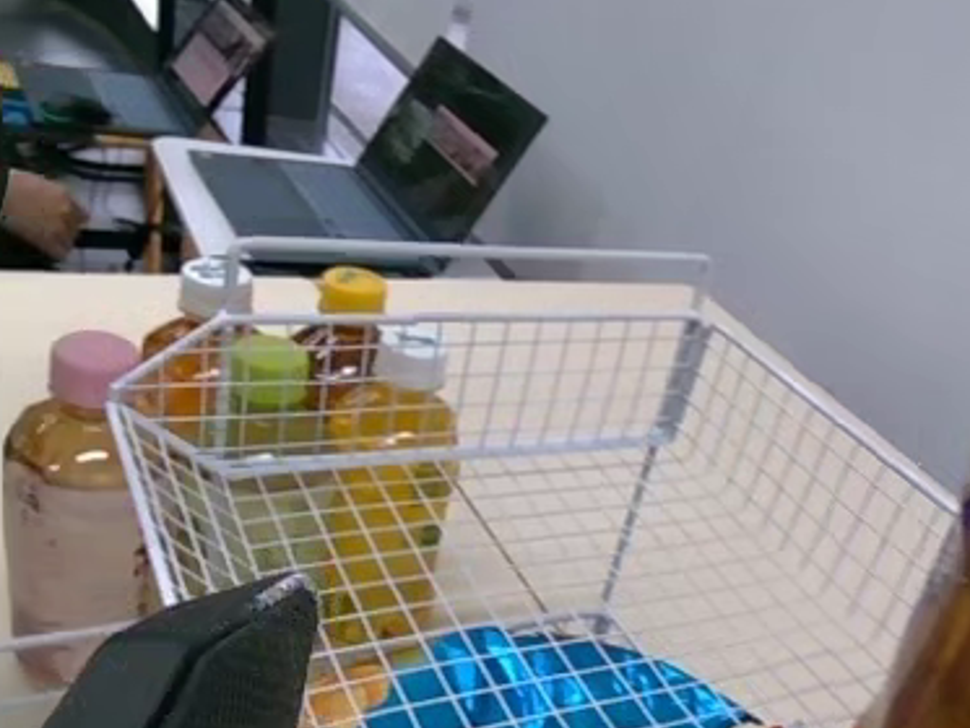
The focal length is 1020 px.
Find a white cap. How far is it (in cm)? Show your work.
Position in the image: (206, 279)
Edge pixels: (180, 288), (250, 288)
Size in the image = 250 - 180 = 70 px
Real size ≈ 2.9 cm
Distance from the camera = focal length · real size / size in the image = 1020 · 2.9 / 70 = 42.3 cm
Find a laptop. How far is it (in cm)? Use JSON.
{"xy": [456, 131], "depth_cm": 118.0}
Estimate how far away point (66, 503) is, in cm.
35.7
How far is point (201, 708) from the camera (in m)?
0.071
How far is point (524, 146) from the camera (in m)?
1.089
